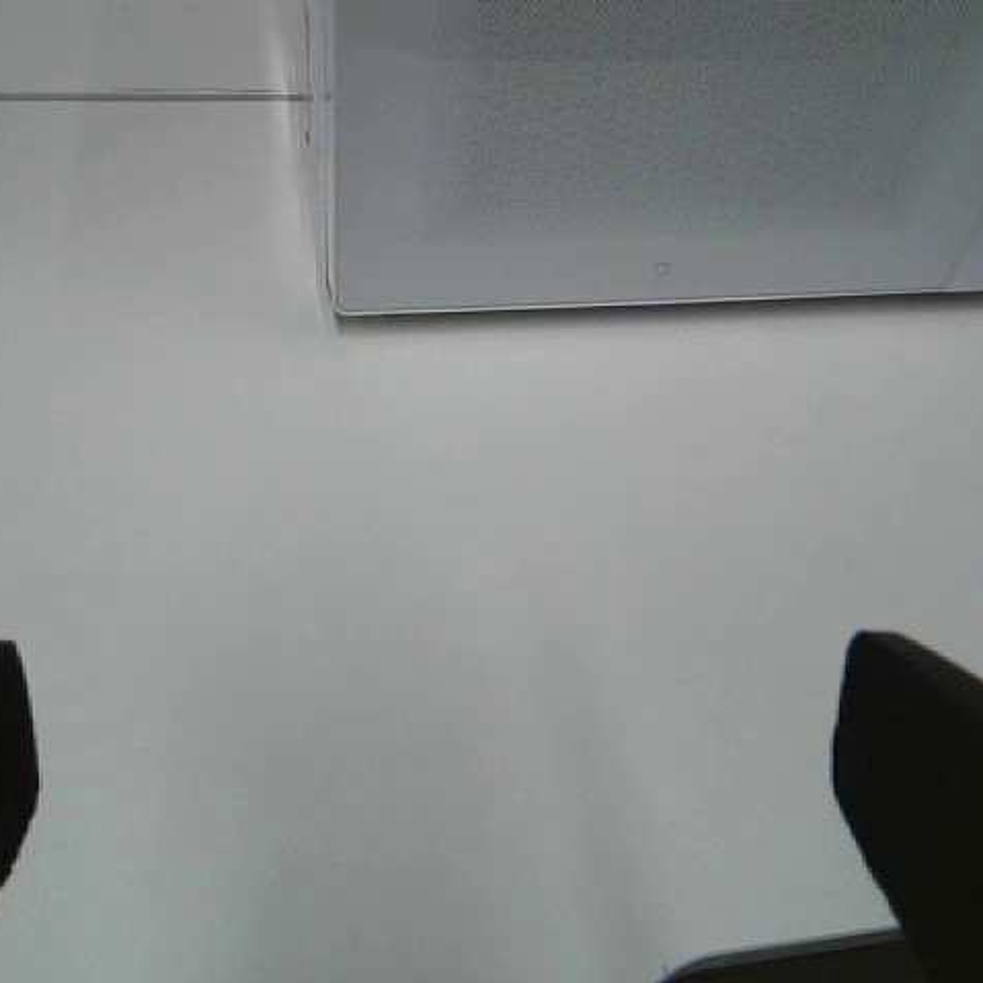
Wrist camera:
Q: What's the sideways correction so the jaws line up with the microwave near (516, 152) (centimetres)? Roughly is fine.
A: 4 centimetres to the right.
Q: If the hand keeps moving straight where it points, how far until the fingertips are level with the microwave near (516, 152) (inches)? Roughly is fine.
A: About 15 inches.
